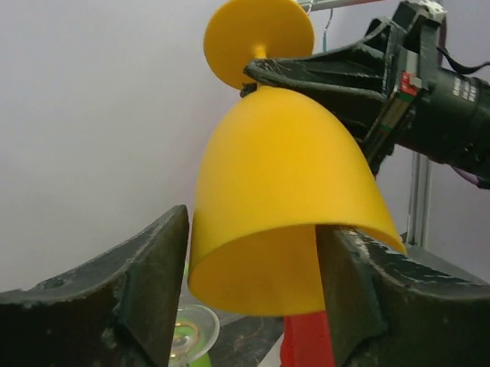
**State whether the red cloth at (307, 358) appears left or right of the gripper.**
Right

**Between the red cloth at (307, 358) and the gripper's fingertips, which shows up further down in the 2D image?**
The red cloth at (307, 358)

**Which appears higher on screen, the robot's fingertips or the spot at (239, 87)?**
The spot at (239, 87)

